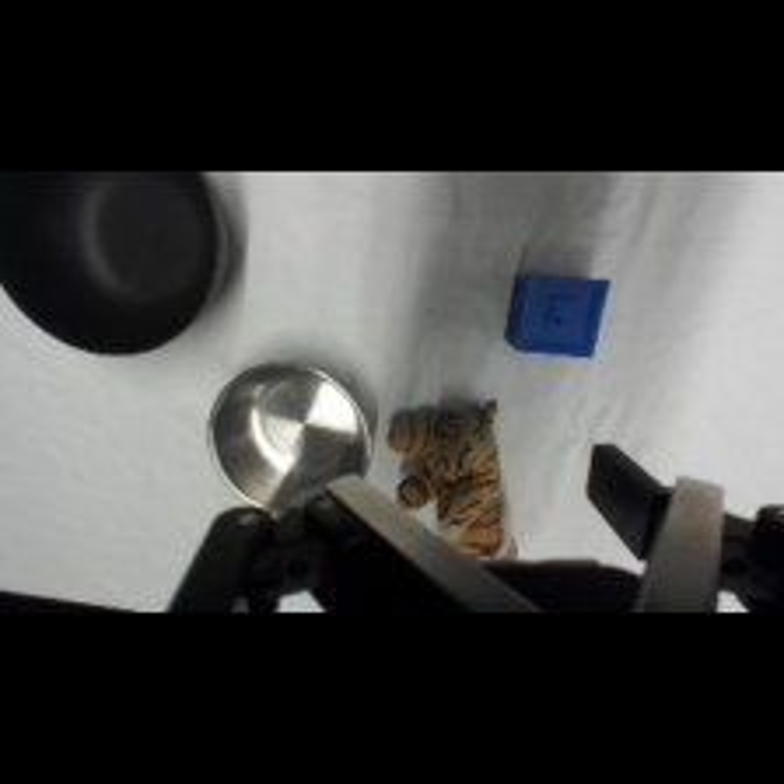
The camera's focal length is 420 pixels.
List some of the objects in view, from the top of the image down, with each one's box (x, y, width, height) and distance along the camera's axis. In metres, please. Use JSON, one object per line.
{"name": "black bowl", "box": [0, 172, 228, 182], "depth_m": 0.364}
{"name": "blue toy block", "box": [508, 276, 101, 81], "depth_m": 0.303}
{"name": "silver metal bowl", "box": [210, 364, 161, 147], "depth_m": 0.394}
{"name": "tiger plush toy", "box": [388, 402, 130, 158], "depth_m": 0.342}

